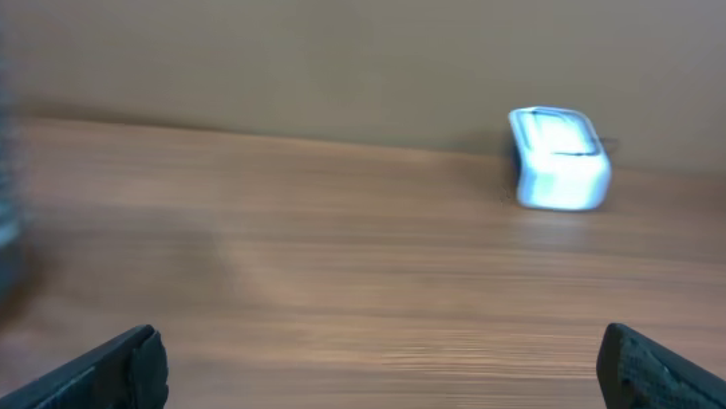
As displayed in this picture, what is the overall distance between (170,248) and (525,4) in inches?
19.92

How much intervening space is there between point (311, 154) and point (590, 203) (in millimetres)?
352

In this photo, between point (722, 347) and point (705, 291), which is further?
point (705, 291)

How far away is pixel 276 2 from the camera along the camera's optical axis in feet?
1.781

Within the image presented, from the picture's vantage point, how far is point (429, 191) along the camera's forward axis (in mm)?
525

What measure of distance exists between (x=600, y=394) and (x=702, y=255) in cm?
27.6

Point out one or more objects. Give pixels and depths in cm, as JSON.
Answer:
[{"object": "scanner", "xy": [559, 158], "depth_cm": 49.1}]

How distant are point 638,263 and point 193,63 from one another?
58.5 cm

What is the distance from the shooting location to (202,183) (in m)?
0.492

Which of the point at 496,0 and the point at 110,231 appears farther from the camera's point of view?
the point at 496,0

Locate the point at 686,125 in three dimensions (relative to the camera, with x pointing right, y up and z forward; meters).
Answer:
(0.491, 0.120, 0.629)

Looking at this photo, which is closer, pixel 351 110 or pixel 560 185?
pixel 560 185

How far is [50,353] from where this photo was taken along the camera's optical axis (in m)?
0.291

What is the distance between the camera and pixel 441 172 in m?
0.571

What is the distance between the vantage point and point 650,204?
0.550 metres

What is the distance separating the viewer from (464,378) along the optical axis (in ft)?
0.980

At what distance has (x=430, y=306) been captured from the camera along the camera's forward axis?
356 mm

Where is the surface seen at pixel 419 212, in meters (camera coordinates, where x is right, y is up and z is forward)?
(0.063, -0.009, 0.480)
